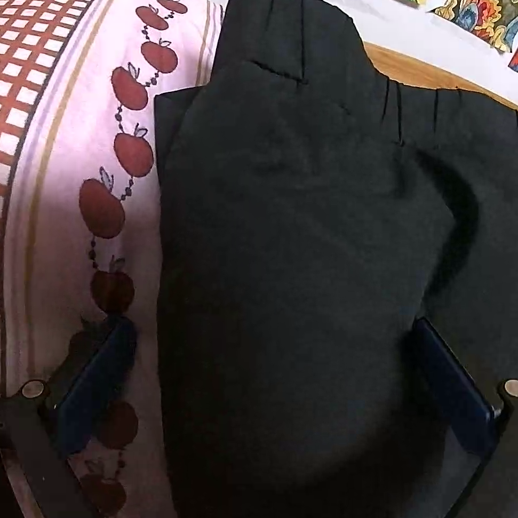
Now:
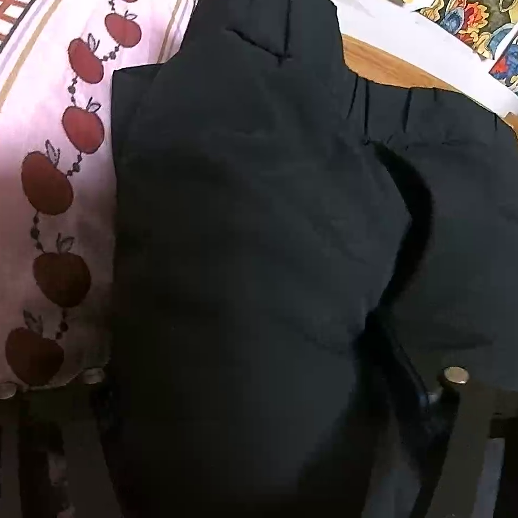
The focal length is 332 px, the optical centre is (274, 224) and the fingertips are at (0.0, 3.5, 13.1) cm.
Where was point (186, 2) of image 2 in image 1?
[214, 25]
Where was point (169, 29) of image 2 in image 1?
[202, 53]
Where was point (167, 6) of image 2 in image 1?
[197, 31]
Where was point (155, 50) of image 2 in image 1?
[192, 75]
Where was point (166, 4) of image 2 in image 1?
[196, 28]
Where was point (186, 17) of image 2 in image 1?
[215, 41]
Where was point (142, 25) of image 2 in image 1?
[177, 51]
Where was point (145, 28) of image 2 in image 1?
[180, 53]
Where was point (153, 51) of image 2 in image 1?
[190, 75]
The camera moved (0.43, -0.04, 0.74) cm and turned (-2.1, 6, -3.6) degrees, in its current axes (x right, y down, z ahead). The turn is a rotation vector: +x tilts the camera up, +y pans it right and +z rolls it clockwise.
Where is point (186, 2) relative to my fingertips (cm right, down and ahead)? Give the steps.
Same point in image 1: (214, 25)
Lens distortion: too large to triangulate
Estimated depth ≈ 14.0 cm
Right of the camera ≈ -4.6 cm
Down from the camera ≈ -11.6 cm
Offset = (right, down, depth) − fingertips = (-4.6, -11.6, 14.0) − (0.0, 3.5, 13.1) = (-4.6, -15.1, 0.9) cm
Between the fingers? no
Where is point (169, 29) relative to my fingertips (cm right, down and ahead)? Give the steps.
Same point in image 1: (202, 53)
Lens distortion: too large to triangulate
Estimated depth ≈ 12.6 cm
Right of the camera ≈ -4.8 cm
Down from the camera ≈ -8.9 cm
Offset = (right, down, depth) − fingertips = (-4.8, -8.9, 12.6) − (0.0, 3.5, 13.1) = (-4.8, -12.4, -0.5) cm
Between the fingers? no
